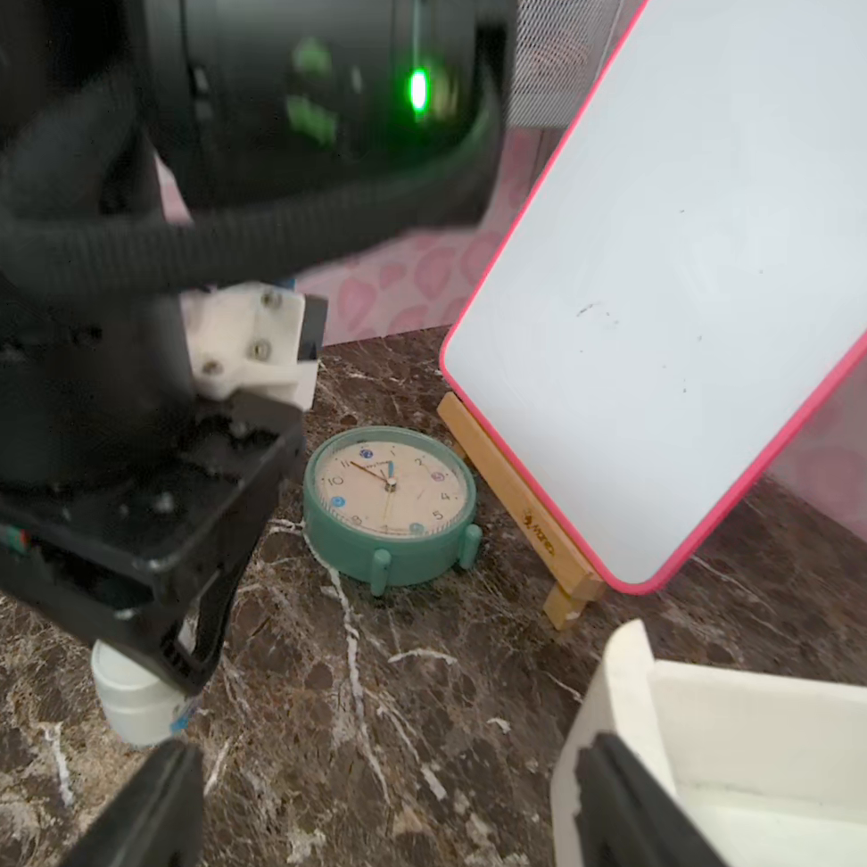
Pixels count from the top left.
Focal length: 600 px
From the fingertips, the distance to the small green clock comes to 32.6 cm.
